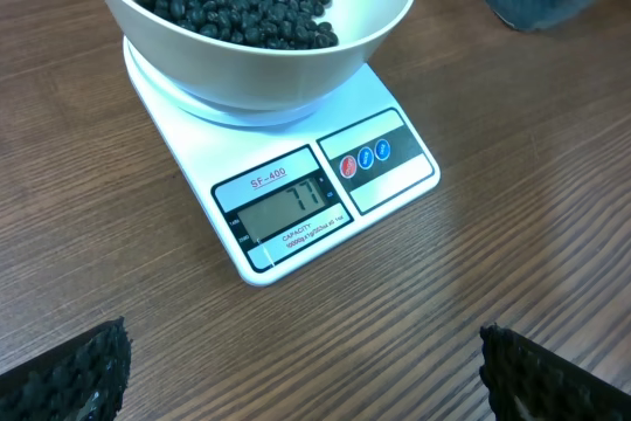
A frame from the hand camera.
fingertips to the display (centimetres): 13.5
